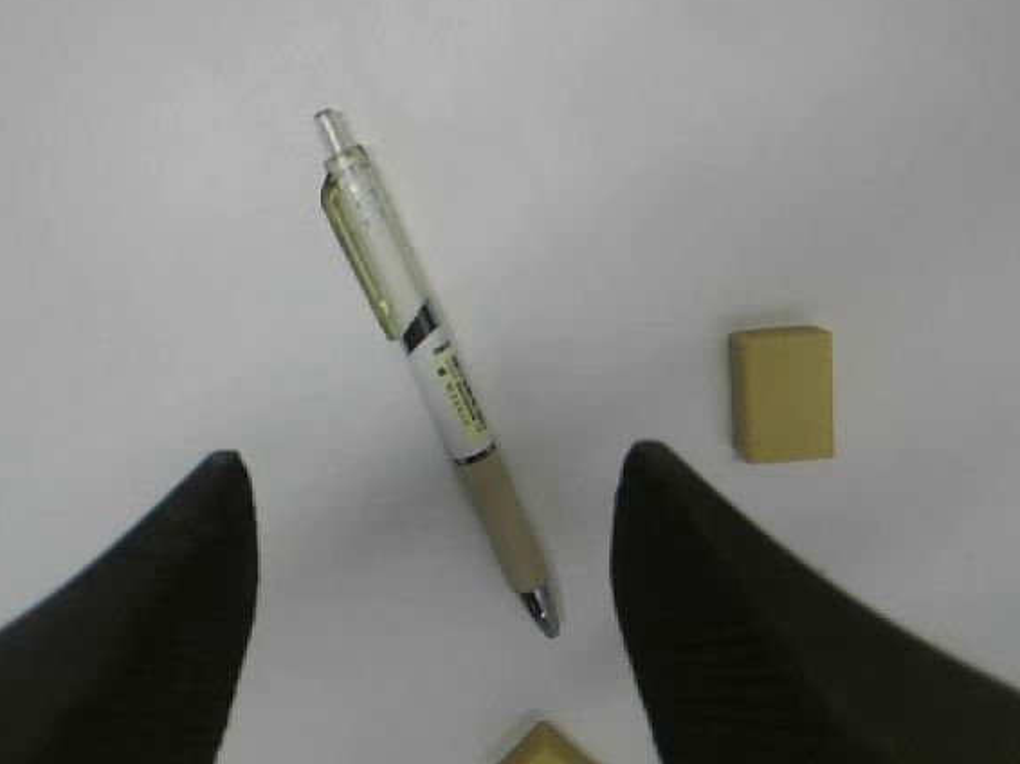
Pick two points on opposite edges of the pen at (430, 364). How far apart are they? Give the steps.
Actual size ~ 14.5 cm
Edge pixels: (315, 117), (556, 633)
Size in pixels = sqrt((556 - 315)**2 + (633 - 117)**2) = 570 px
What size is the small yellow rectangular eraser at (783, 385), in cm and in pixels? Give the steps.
Actual size ~ 3.2 cm
Edge pixels: (780, 329), (787, 460)
Size in pixels = sqrt((787 - 780)**2 + (460 - 329)**2) = 131 px
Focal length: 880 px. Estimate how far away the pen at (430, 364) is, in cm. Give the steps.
Depth = focal length * actual size / size in pixels = 880 * 14.5 / 570 = 22.4 cm
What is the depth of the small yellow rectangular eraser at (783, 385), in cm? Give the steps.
Depth = focal length * actual size / size in pixels = 880 * 3.2 / 131 = 21.5 cm
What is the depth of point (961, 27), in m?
0.204
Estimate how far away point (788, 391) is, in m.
0.212
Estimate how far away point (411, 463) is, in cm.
22.8
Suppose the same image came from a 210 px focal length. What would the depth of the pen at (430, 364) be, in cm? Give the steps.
Depth = focal length * actual size / size in pixels = 210 * 14.5 / 570 = 5.3 cm
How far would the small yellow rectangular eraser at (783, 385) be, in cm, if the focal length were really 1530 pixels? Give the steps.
Depth = focal length * actual size / size in pixels = 1530 * 3.2 / 131 = 37.4 cm
